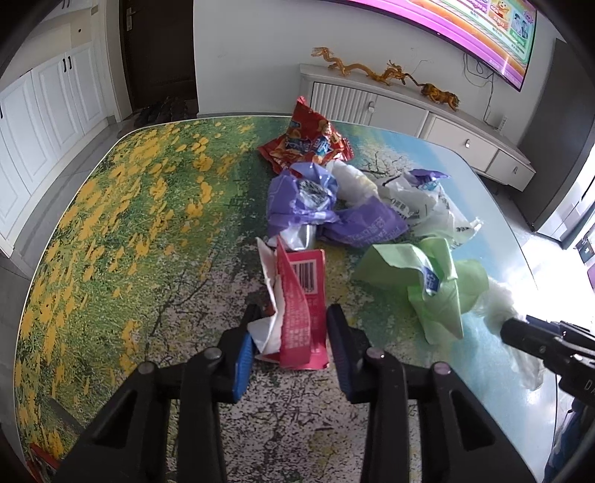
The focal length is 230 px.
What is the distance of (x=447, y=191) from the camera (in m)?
0.231

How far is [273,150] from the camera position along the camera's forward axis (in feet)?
0.705

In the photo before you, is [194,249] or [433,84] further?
[433,84]

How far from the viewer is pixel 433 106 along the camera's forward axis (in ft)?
2.611

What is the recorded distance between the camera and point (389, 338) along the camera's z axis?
12.9 centimetres

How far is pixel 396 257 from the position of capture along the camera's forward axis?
109 mm

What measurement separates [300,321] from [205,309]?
6.3 cm

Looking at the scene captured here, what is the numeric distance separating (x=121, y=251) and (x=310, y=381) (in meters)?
0.170

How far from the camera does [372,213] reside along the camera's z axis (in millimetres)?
142

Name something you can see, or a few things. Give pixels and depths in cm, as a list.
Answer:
- landscape-printed table [123,223]: 16.3 cm

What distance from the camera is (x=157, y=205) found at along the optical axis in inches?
6.99

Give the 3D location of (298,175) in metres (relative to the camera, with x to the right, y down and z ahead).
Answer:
(0.003, -0.047, 0.138)

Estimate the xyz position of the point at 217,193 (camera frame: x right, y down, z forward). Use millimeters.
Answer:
(-68, -50, 190)

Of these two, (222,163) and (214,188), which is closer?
(214,188)

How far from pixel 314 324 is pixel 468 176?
34.1cm

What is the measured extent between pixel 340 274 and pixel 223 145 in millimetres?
198

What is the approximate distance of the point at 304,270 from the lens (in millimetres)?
122

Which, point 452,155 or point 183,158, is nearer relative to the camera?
point 183,158
